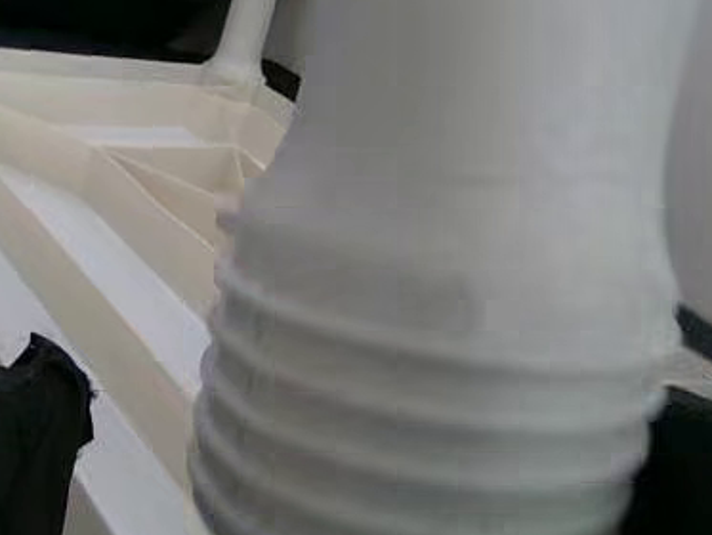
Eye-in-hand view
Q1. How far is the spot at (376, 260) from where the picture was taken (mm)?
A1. approximately 72 millimetres

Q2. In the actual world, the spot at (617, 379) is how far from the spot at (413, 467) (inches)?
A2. approximately 0.9 inches

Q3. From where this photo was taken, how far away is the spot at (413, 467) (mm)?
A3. approximately 71 millimetres

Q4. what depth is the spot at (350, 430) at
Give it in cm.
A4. approximately 7.2 centimetres

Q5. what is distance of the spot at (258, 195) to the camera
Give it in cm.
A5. approximately 8.2 centimetres

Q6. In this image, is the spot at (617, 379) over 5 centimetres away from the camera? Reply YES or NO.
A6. YES

